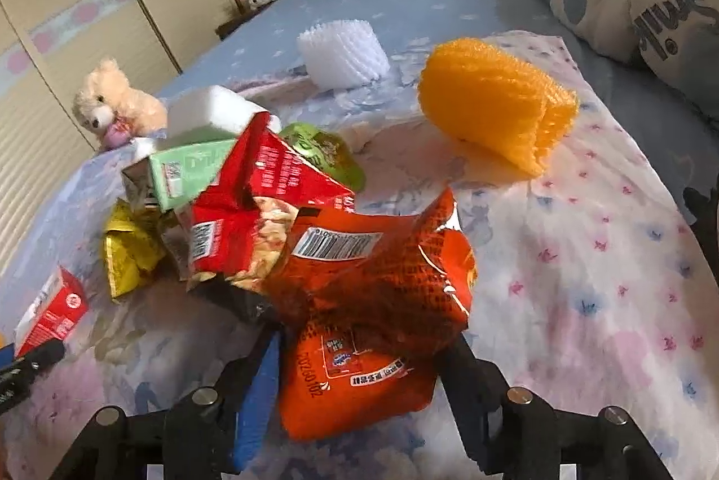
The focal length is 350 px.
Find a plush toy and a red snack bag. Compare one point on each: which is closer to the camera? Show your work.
Plush toy: pixel (114, 110), depth ≈ 45.7 cm
Red snack bag: pixel (374, 294), depth ≈ 9.6 cm
Compare the depths: 9.6 < 45.7
Closer to the camera: red snack bag
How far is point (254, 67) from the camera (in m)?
0.724
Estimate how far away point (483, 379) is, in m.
0.081
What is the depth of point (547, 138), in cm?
15.3
